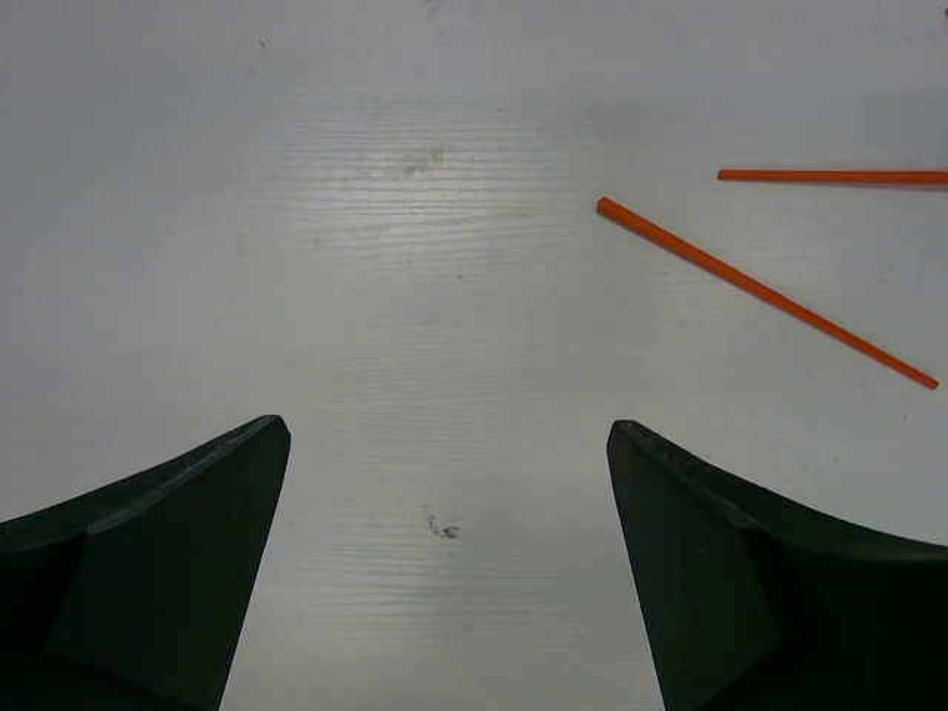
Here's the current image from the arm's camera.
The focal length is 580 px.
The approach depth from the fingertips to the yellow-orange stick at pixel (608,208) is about 15.9 cm.
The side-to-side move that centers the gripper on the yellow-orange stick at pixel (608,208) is 7.4 cm right.
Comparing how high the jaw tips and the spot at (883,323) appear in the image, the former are lower.
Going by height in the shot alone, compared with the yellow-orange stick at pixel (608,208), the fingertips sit lower.
